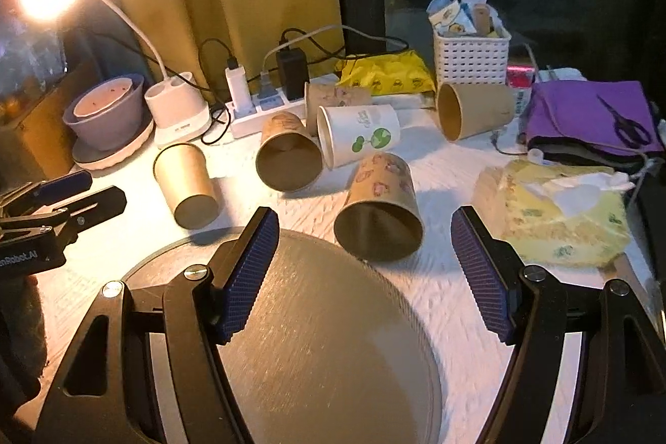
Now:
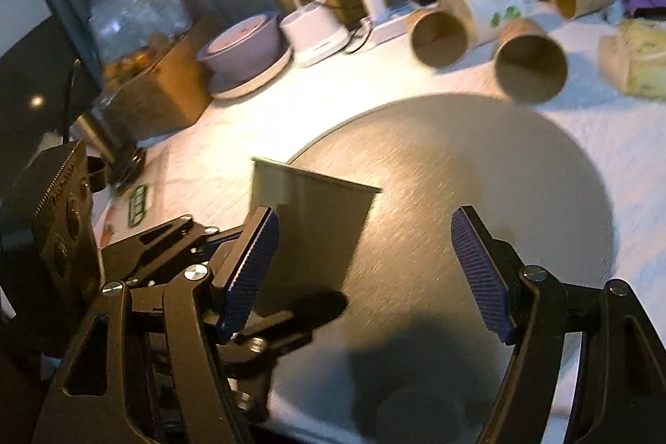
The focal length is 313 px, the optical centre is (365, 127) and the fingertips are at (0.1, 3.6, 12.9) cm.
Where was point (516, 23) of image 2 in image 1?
[377, 160]
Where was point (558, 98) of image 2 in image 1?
[412, 256]
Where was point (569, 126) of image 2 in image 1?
[416, 297]
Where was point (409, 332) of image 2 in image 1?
out of view
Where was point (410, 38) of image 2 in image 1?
[254, 157]
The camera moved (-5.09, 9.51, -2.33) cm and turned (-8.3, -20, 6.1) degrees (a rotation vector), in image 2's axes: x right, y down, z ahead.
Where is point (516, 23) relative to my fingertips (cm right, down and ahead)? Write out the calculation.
Same point in image 1: (377, 160)
Lens distortion: too large to triangulate
Depth: about 28.3 cm
Right of the camera: about 15.6 cm
Down from the camera: about -10.8 cm
From the fingertips = (right, down, depth) - fingertips = (15.6, -10.8, 28.3) - (0.1, 3.6, 12.9) = (15.5, -14.4, 15.4) cm
Between the fingers? no
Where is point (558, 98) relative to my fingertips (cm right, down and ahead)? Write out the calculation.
Same point in image 1: (412, 256)
Lens distortion: too large to triangulate
Depth: about 26.0 cm
Right of the camera: about 18.7 cm
Down from the camera: about -2.8 cm
From the fingertips = (right, down, depth) - fingertips = (18.7, -2.8, 26.0) - (0.1, 3.6, 12.9) = (18.6, -6.4, 13.1) cm
Between the fingers? no
